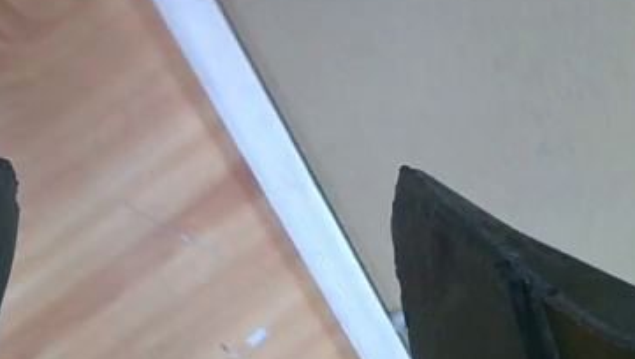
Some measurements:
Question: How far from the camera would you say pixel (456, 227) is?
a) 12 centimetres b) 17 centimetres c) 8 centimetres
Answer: a)

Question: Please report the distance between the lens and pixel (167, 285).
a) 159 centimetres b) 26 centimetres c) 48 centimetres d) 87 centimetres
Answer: b)

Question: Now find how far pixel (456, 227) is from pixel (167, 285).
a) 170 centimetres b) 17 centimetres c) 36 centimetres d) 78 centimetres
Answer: b)

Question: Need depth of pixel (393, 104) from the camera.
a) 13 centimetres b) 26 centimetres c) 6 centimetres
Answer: b)

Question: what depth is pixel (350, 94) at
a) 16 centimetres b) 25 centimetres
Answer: b)

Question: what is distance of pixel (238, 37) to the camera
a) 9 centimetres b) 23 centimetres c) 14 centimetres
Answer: b)

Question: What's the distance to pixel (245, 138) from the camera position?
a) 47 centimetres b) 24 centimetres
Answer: b)

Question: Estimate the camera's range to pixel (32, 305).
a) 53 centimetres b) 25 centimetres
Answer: b)

